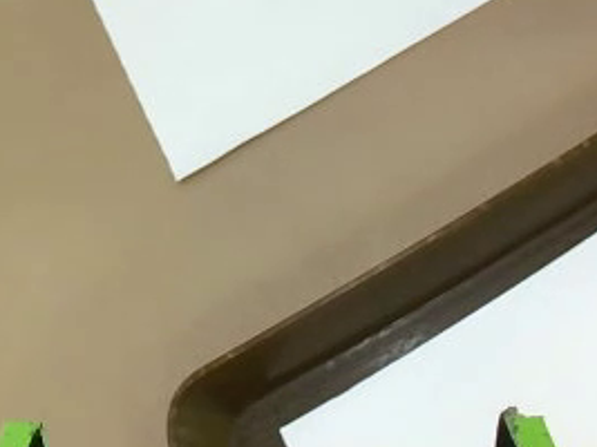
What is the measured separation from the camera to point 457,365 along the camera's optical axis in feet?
1.17

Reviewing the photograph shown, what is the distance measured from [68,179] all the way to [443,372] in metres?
0.24

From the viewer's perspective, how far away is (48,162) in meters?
0.47

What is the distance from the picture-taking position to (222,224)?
42.2 centimetres

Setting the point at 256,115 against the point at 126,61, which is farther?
the point at 126,61

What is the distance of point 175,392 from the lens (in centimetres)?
36.1

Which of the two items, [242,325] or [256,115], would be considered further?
[256,115]

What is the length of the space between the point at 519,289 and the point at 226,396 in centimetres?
14.3

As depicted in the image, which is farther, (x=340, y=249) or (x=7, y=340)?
(x=7, y=340)

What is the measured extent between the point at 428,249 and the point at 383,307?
3.3 centimetres

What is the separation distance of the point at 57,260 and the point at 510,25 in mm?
284

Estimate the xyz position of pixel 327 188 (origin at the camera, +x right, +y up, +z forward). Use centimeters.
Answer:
(1.5, 1.8, 41.2)

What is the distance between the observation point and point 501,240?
0.36 metres

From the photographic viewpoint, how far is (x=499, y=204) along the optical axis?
355 millimetres

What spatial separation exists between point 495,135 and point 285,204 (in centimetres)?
11.3

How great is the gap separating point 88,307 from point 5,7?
0.24m

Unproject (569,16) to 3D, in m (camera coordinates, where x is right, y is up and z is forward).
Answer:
(0.146, 0.110, 0.407)

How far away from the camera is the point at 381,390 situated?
14.23 inches

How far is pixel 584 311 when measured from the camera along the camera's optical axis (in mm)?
348

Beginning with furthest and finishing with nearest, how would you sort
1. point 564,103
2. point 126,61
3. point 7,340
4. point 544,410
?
1. point 126,61
2. point 7,340
3. point 564,103
4. point 544,410

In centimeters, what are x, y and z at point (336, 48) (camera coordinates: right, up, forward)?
(2.1, 9.7, 44.1)

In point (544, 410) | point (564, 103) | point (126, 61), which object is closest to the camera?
point (544, 410)

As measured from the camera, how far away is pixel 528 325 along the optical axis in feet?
1.16
